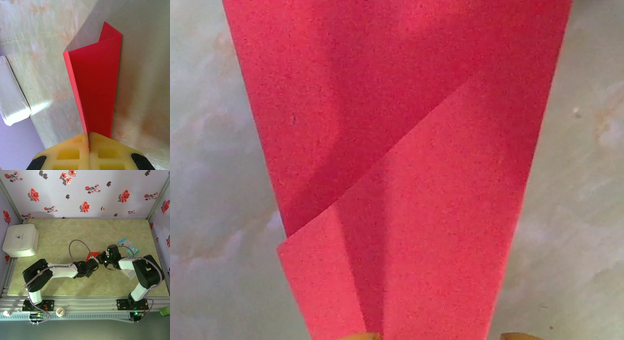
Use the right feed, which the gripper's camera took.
My fingers vs the red paper located at (412,169): how far apart, left to right, in m? -> 0.007 meters left.
What distance along the pointing axis separates the jaws from the red paper located at (412,169), in m? -> 0.024 meters.
In image space from the wrist cam, does the gripper go up or down toward the red paper located at (412,169)? -> Up.
